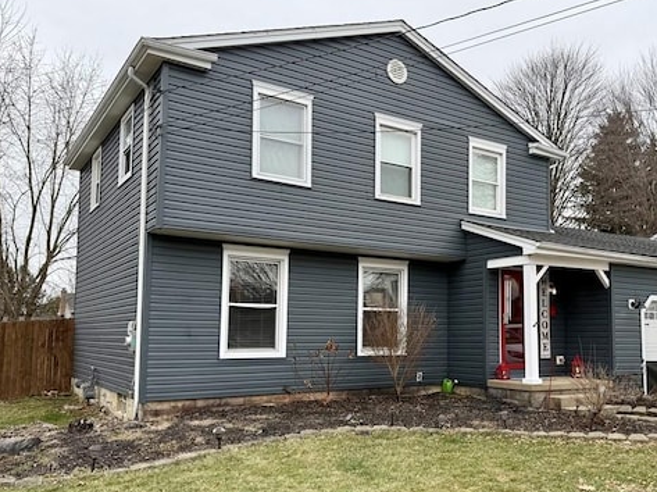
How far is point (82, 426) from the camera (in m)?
8.35
